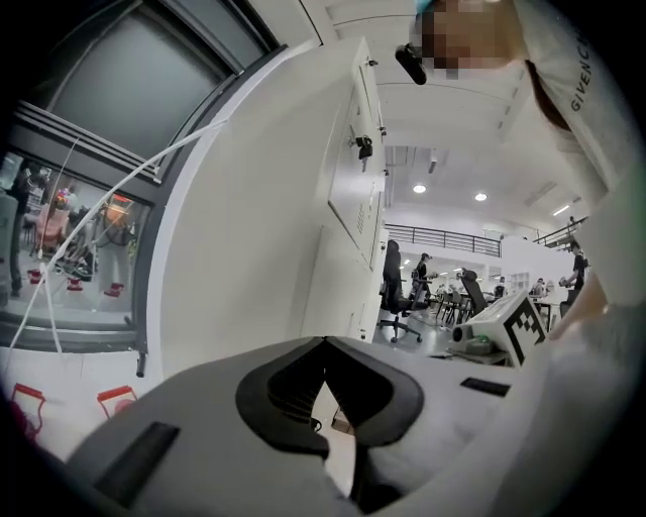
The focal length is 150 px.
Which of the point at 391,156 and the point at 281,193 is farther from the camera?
the point at 391,156

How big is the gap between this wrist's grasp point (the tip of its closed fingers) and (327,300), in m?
0.11

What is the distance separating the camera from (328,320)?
0.24 metres

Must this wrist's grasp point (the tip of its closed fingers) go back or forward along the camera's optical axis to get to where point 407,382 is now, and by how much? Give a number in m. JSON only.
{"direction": "back", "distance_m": 0.065}

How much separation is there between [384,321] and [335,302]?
204.7 cm

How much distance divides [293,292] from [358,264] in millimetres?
311

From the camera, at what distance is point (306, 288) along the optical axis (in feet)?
0.52

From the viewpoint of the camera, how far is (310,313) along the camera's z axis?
17.5 cm

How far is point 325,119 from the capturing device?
0.17m

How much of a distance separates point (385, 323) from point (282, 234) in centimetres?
216.7

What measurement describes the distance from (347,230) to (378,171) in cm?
50.6

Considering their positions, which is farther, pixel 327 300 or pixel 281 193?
pixel 327 300

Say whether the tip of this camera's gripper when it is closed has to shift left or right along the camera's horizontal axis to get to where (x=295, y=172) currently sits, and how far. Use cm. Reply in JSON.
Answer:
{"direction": "left", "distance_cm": 4.1}

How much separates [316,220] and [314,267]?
50 millimetres

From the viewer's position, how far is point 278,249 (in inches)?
5.87

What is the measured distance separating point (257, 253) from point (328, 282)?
105mm

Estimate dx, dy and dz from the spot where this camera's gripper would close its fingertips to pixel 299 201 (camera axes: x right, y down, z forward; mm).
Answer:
(-33, -113, 41)

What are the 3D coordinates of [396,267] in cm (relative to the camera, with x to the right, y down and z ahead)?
(89.0, 10.0, 175.9)

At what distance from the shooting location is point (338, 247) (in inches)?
9.29

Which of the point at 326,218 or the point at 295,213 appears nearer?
the point at 295,213

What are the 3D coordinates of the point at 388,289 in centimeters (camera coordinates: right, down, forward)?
(80.3, 37.8, 179.1)

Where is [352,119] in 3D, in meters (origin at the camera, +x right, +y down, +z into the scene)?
(0.054, -0.256, 0.220)

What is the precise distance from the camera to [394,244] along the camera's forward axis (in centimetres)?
182.5

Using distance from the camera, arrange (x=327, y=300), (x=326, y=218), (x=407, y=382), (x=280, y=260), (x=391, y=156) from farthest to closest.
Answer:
(x=391, y=156) → (x=327, y=300) → (x=326, y=218) → (x=280, y=260) → (x=407, y=382)

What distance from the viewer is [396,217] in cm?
641.0

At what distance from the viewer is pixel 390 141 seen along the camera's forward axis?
159.9 cm

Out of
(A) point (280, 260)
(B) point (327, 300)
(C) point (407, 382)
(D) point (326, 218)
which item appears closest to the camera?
(C) point (407, 382)
